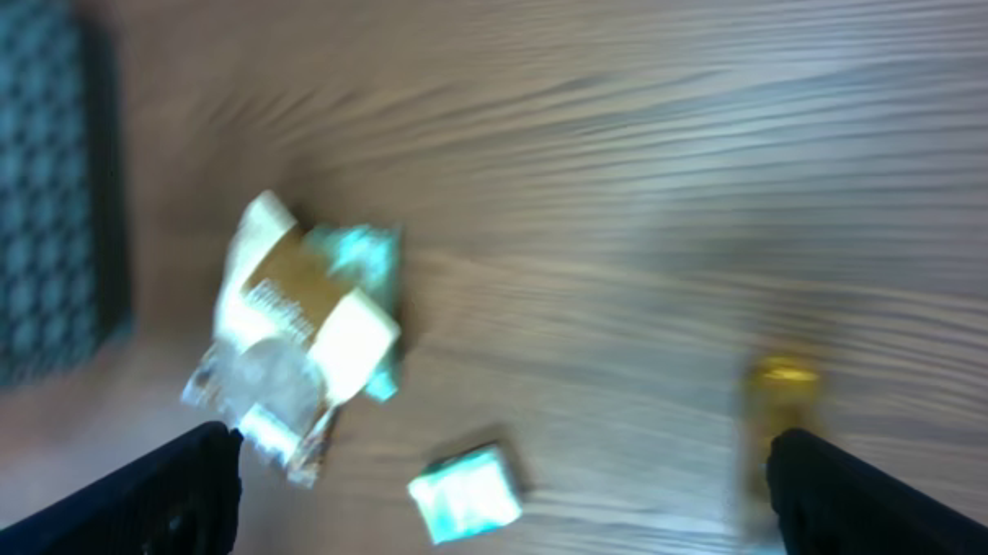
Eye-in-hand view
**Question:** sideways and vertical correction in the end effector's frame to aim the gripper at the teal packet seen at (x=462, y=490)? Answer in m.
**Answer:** The gripper should go 0.041 m to the left and 0.240 m down.

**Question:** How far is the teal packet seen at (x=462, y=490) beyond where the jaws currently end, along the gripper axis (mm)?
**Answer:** The teal packet seen at (x=462, y=490): 206 mm.

